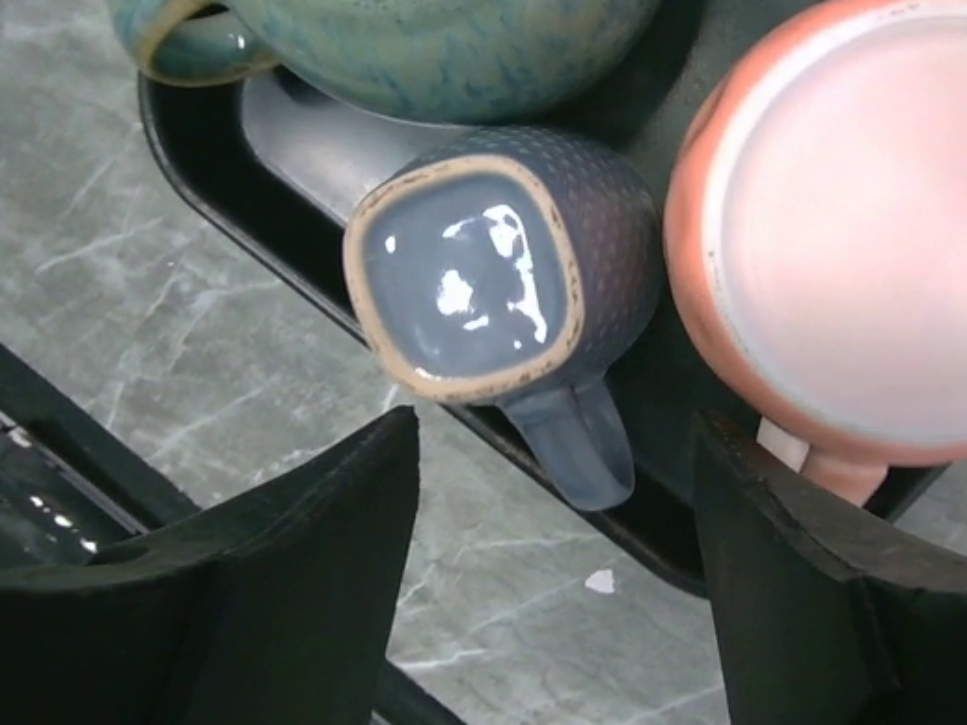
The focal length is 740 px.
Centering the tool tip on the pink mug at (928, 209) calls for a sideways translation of 6.1 cm to the right.
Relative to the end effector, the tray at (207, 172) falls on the left.
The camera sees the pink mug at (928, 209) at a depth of 11.7 cm.
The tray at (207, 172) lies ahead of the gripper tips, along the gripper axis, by 8.9 cm.
